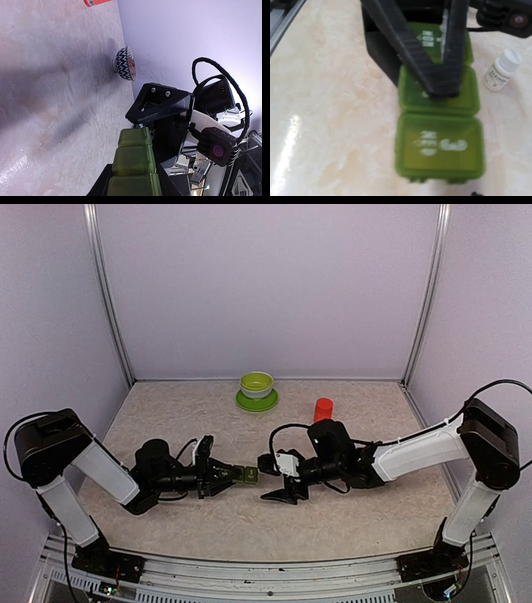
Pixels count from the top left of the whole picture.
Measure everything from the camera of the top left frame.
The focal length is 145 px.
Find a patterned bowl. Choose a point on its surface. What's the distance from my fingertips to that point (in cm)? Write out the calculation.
Where the fingertips would meet: pixel (133, 169), depth ≈ 9.4 cm
Patterned bowl: pixel (126, 63), depth ≈ 39.7 cm
Ahead = object depth - fingertip depth = 39.7 - 9.4 = 30.3 cm
Right of the fingertips ≈ -1.6 cm
Down from the fingertips ≈ -14.8 cm
Distance = √(ahead² + right² + down²) = √(30.3² + (-1.6)² + (-14.8)²) = 33.8 cm
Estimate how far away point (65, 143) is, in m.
0.182
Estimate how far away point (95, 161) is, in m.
0.258
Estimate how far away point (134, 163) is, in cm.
7.5
